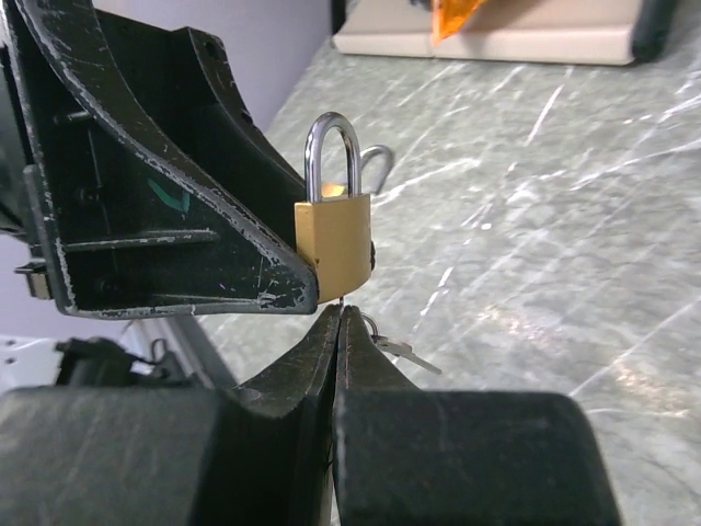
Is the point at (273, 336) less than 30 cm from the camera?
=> No.
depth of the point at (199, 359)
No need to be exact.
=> 55 cm.
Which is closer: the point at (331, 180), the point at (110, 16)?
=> The point at (110, 16).
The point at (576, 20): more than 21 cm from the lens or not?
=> Yes.
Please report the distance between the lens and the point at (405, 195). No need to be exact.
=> 43 cm.
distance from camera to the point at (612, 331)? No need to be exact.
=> 25 cm.
